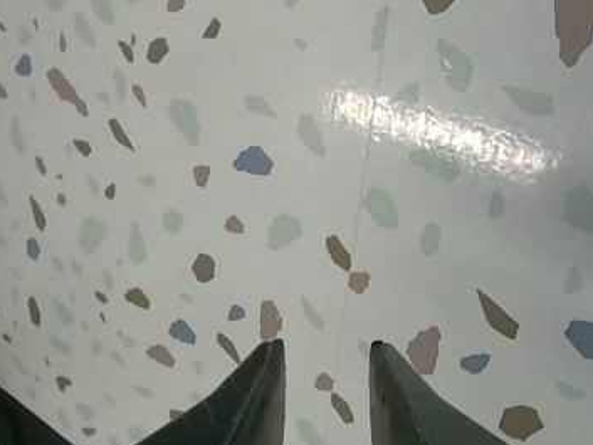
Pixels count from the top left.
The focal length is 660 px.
Question: distance the surface at 543,284 and the surface at 415,246
Answer: roughly 4.3 cm

Question: Say the depth of the surface at 254,52.
Answer: roughly 23.7 cm

Question: The surface at 294,311 and the surface at 382,96: distance?
Answer: roughly 9.5 cm

Question: Is the camera more than 10 cm away from the surface at 264,88? True or false?
Answer: true

Question: The surface at 294,311: how much farther than the surface at 543,284?
Answer: roughly 6.9 cm

Question: Verify: the surface at 474,2 has smaller depth from the camera than the surface at 415,246. True or false?
Answer: true

Question: Depth reading at the surface at 382,96?
Answer: roughly 20.9 cm

